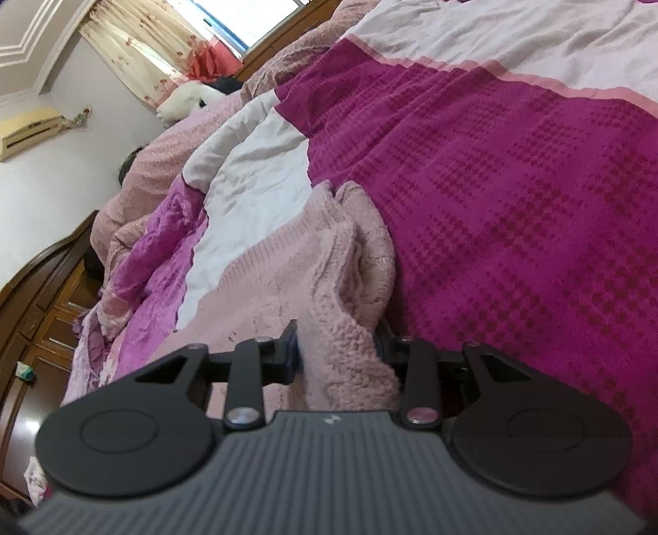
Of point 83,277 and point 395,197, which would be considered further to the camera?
point 83,277

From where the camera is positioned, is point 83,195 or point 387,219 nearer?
point 387,219

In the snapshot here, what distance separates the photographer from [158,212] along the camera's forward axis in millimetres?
744

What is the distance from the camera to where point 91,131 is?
2.091 metres

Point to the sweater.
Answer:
[346,313]

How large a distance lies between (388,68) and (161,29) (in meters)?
2.503

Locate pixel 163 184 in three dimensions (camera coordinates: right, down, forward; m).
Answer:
(-0.625, -0.253, 0.980)

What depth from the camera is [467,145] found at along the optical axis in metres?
0.172

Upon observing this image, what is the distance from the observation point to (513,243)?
0.114m

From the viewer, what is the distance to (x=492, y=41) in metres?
0.207

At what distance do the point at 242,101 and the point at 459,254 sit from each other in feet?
2.340

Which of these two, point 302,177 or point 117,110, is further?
point 117,110

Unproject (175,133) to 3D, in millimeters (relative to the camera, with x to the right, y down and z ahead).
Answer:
(-593, -449, 968)

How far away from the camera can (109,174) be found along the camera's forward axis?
7.008 ft

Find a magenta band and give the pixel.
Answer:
(514, 185)

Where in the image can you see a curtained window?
[156,54]

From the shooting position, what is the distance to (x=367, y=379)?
0.292ft

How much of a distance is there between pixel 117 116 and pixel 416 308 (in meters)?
3.130

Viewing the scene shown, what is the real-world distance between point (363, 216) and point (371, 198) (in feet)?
0.103

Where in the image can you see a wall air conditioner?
[29,132]

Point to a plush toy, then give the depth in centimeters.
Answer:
[181,101], 193.1 centimeters

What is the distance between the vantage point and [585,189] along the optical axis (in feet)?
0.312
